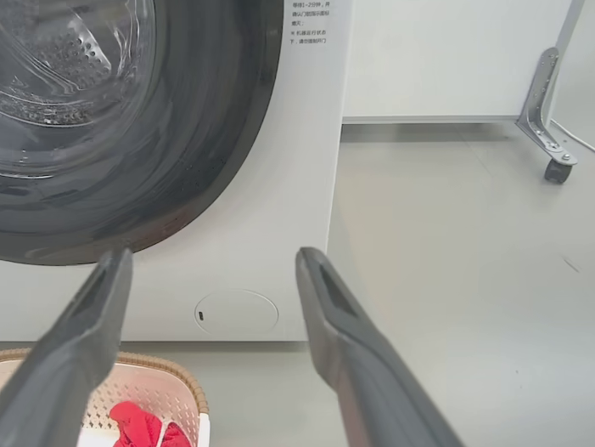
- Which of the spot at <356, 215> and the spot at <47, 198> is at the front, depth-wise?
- The spot at <47, 198>
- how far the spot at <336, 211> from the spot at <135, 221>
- 56.8 cm
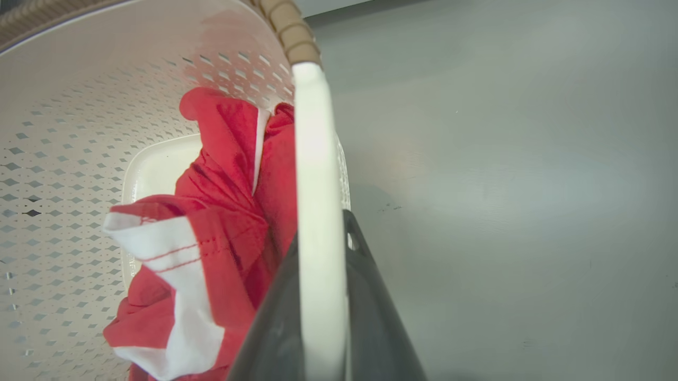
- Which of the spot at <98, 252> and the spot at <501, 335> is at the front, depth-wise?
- The spot at <98, 252>
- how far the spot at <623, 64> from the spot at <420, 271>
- 35.6 cm
